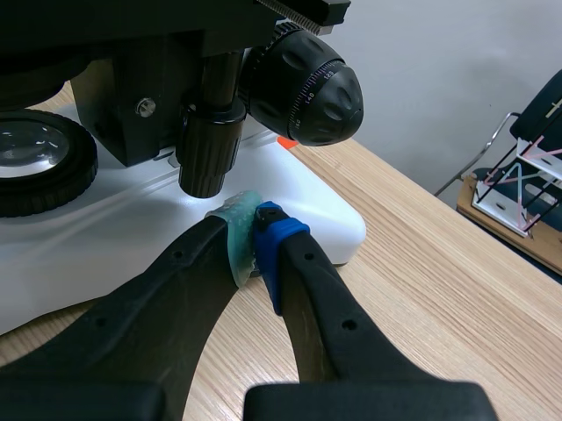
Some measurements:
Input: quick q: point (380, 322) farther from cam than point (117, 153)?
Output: Yep
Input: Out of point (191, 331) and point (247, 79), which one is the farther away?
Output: Point (247, 79)
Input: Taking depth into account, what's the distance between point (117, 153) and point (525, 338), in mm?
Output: About 337 mm
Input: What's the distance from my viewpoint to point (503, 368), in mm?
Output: About 256 mm
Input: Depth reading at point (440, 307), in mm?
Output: About 279 mm
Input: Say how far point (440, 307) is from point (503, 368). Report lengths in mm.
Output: About 60 mm
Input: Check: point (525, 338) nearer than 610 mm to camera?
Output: Yep
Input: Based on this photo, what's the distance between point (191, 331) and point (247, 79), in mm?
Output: About 132 mm
